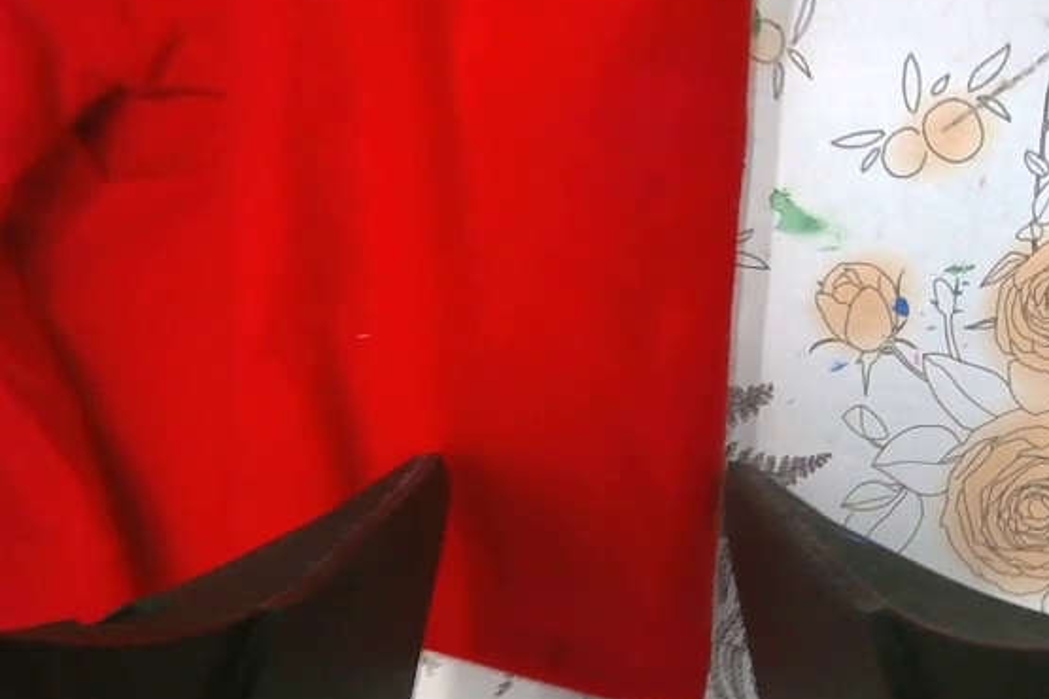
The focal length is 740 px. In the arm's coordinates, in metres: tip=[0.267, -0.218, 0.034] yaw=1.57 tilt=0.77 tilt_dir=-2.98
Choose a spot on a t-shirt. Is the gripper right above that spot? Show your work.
T-shirt: at (378, 212)
Where the gripper would land: (590, 465)
Error right in the image ~ -0.047 m
Error up in the image ~ 0.054 m
Image right, in the arm's axes = (cos(yaw), sin(yaw)) = (cos(1.57), sin(1.57)) = (0.001, 1.000)
Image up, in the arm's axes = (-sin(yaw), cos(yaw)) = (-1.000, 0.001)
Move = error right * image right + error up * image up = -0.047 * (0.001, 1.000) + 0.054 * (-1.000, 0.001) = (-0.054, -0.047) m
New position = tip + move = (0.267, -0.218) + (-0.054, -0.047) = (0.213, -0.265) m
Distance to move = sqrt((-0.054)**2 + (-0.047)**2) = 0.072 m
Lined up (within 0.02 m)? 0.072 >= 0.02, so no
